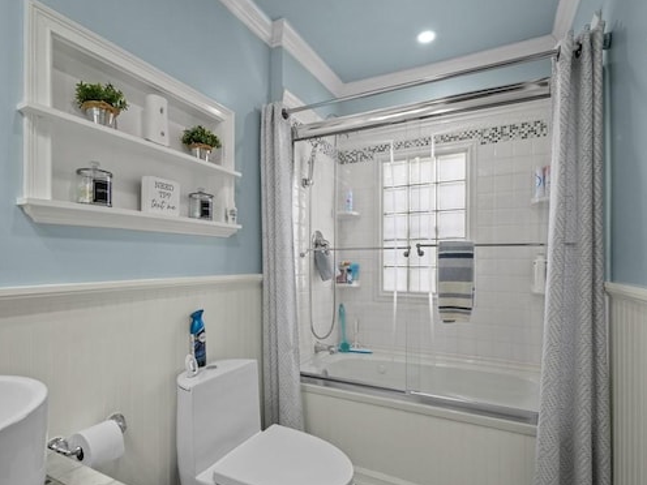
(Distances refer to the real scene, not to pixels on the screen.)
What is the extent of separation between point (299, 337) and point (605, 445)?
1508mm

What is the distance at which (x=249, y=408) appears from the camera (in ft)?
5.28

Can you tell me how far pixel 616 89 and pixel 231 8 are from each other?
1.81 metres

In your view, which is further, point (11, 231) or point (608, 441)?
point (608, 441)

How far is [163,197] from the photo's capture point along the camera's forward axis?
4.88ft

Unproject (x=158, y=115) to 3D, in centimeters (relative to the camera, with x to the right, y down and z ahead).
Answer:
(-67, -51, 148)

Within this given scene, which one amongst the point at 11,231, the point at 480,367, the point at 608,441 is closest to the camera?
the point at 11,231

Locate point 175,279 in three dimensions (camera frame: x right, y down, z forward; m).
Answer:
(-0.64, 0.16, 1.54)

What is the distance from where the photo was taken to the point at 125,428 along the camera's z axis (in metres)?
1.29

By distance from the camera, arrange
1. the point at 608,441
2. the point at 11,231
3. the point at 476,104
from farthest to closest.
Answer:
1. the point at 476,104
2. the point at 608,441
3. the point at 11,231

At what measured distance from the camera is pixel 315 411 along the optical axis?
1.98 meters

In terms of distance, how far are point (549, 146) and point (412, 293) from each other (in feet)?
3.45

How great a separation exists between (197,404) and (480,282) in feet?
5.26

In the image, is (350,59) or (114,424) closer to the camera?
(114,424)

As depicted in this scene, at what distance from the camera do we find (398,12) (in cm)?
206

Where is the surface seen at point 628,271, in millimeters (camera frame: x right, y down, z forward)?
(1034, 102, 1172)

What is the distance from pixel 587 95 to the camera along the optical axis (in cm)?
134

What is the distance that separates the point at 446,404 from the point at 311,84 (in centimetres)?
219

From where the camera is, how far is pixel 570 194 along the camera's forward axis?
1373mm

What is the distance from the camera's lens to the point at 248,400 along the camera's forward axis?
5.28 feet

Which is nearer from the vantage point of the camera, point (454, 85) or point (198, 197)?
point (198, 197)

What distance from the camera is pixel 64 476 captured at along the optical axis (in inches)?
31.4

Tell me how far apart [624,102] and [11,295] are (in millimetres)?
2063
